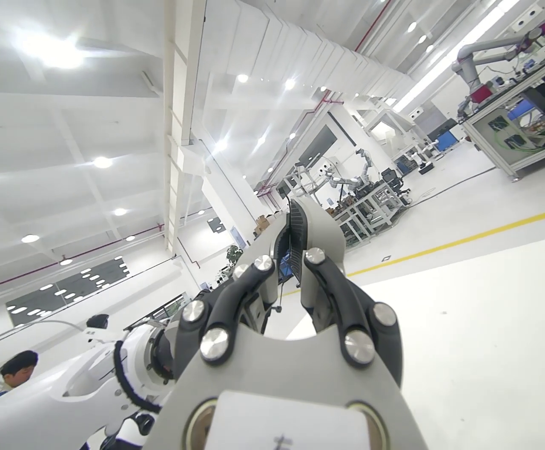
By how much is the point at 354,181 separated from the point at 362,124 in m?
3.828

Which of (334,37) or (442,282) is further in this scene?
(334,37)

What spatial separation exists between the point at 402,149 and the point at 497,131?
424.0cm

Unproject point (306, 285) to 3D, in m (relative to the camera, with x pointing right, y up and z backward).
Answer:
(0.008, -0.034, -0.087)

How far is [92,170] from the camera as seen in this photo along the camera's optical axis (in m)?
4.442

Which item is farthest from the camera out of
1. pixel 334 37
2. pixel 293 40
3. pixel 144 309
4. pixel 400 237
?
pixel 144 309

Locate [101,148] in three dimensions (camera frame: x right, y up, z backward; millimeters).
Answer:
(-4204, 1393, -4262)

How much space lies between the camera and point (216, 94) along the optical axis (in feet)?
14.181

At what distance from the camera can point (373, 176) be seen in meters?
4.407

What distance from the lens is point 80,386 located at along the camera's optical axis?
8.95 inches

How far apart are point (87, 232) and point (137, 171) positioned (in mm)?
2499

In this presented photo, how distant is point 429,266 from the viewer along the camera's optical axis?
1.795 meters

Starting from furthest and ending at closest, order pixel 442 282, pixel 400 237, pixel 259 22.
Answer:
pixel 259 22 > pixel 400 237 > pixel 442 282

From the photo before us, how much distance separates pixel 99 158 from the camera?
435.1 cm

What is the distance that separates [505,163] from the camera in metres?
2.164

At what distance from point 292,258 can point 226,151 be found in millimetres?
6387

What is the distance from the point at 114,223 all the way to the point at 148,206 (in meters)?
1.007

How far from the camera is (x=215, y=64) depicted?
3.640m

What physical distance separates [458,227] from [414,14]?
5887 millimetres

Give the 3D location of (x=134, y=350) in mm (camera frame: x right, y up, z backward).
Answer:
(-173, -158, -213)

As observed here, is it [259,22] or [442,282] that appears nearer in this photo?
[442,282]

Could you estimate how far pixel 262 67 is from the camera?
404.9cm

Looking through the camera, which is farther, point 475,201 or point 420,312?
point 475,201
